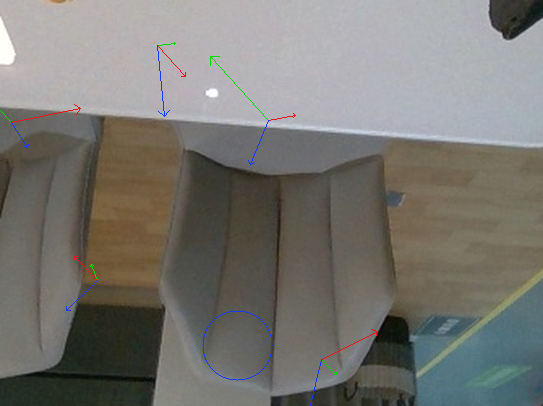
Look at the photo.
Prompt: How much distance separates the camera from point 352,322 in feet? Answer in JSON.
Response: {"value_ft": 4.4}

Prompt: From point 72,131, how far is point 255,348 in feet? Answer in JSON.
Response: {"value_ft": 1.9}

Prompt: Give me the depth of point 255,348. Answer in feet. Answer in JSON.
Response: {"value_ft": 4.3}

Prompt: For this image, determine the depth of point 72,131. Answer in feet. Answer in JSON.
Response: {"value_ft": 4.5}

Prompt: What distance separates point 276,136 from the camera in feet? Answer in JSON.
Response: {"value_ft": 4.5}

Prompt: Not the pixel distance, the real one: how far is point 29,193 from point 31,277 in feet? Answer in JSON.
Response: {"value_ft": 0.6}

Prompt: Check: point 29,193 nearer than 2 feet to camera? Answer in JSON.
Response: {"value": false}

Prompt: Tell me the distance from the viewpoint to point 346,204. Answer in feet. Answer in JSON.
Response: {"value_ft": 4.7}

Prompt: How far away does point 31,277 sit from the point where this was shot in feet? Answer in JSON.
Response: {"value_ft": 4.2}

